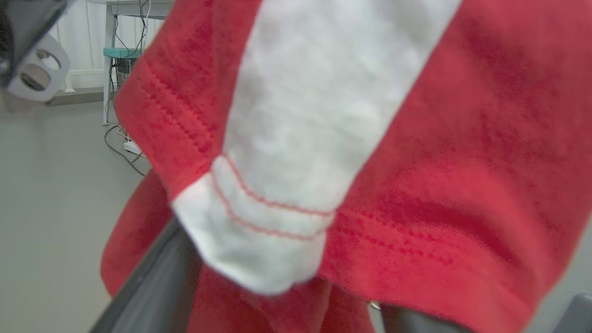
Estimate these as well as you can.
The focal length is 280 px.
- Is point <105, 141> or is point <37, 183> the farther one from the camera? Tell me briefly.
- Between point <105, 141> and point <37, 183>, the more distant from the lens is point <105, 141>.
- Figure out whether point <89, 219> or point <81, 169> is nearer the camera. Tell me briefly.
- Between point <81, 169> and point <89, 219>, the one that comes first in depth is point <89, 219>.
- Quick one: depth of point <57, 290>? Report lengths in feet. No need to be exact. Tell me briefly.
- In this image, the depth of point <57, 290> is roughly 2 ft.
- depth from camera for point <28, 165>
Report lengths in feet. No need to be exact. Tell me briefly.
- The camera is separated from point <28, 165> by 4 ft.
